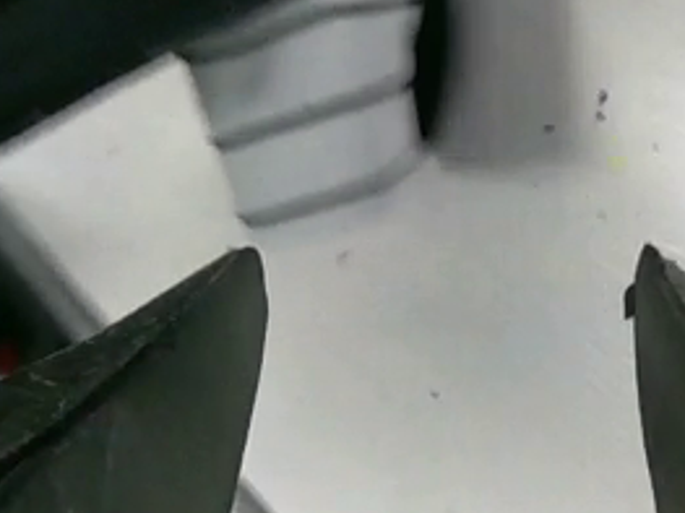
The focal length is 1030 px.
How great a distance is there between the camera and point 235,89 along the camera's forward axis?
0.658 feet

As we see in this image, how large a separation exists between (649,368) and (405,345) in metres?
0.14

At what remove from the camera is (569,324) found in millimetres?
215

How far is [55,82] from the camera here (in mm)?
185

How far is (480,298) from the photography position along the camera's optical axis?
0.24 metres

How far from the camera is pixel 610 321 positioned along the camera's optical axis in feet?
0.67

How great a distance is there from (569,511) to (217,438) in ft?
0.40

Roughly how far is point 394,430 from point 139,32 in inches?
5.56

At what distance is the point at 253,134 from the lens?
0.670 feet

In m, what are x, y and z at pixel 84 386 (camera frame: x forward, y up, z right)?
(0.099, -0.012, -0.023)

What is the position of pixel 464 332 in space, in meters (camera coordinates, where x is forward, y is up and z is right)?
(0.247, -0.018, 0.030)

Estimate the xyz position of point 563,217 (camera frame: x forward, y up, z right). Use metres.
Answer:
(0.209, 0.008, 0.046)

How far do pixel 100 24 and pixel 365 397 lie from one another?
5.67 inches

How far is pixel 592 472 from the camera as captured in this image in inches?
8.61

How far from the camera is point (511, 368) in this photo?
0.23 meters

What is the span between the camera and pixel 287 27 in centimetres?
19.4

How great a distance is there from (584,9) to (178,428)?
0.394ft
